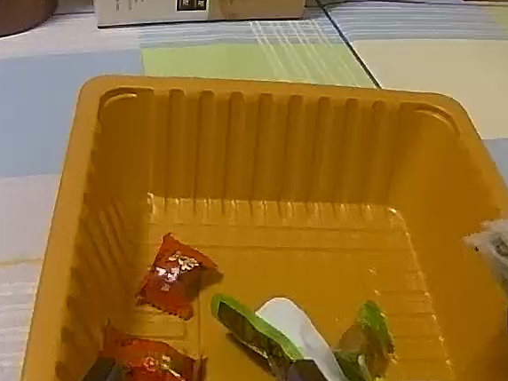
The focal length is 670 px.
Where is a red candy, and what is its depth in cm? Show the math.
Position in the image: (178, 269)
Edges: (162, 310), (193, 247)
Size in the image = sqrt((193 - 162)**2 + (310 - 247)**2) = 70 px
Real size ~ 3.5 cm
Depth = focal length * real size / size in the image = 670 * 3.5 / 70 = 33.5 cm
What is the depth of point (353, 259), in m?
0.35
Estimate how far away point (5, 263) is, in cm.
33.9
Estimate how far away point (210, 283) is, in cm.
33.5
